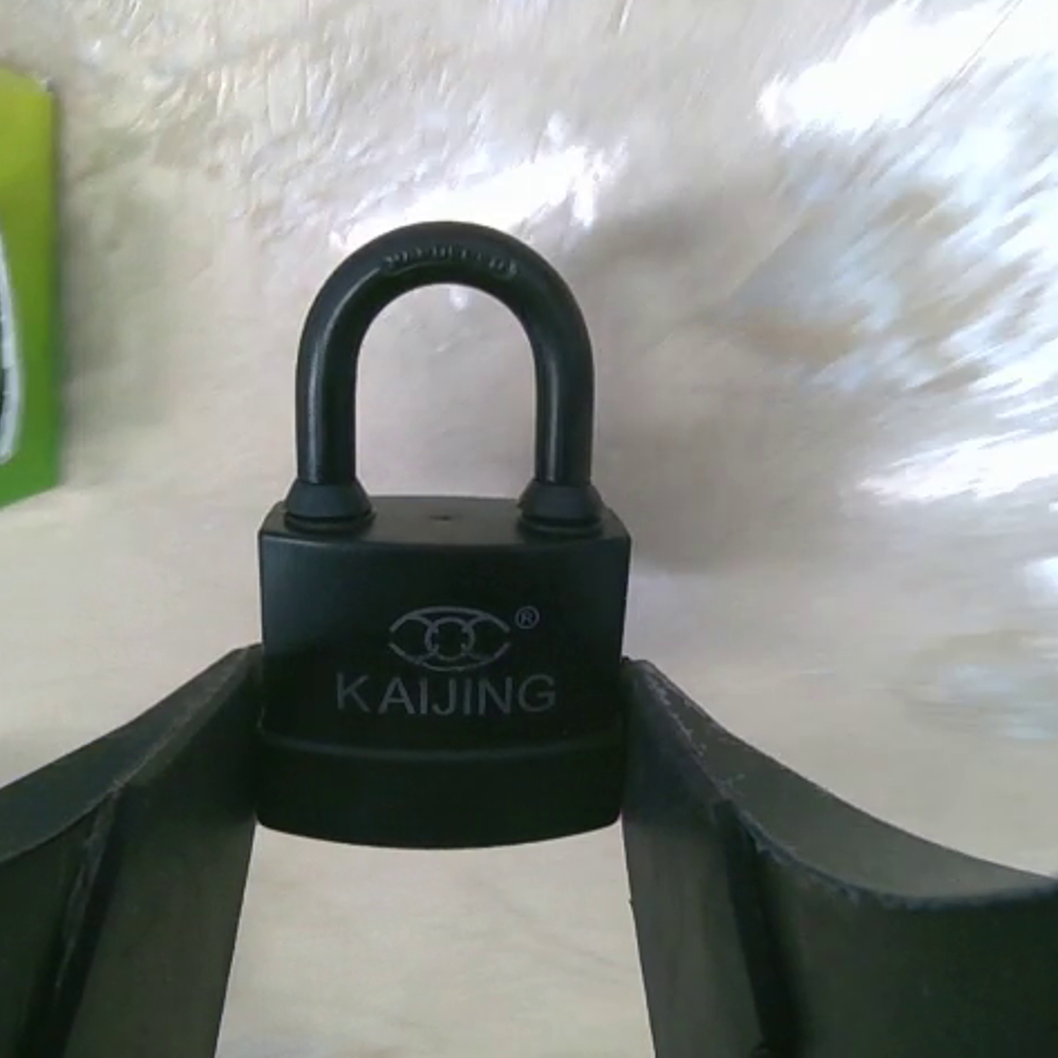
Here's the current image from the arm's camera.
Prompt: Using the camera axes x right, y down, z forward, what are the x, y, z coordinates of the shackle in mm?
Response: (-8, -35, 110)

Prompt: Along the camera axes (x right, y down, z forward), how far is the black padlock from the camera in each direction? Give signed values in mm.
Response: (-6, 14, 117)

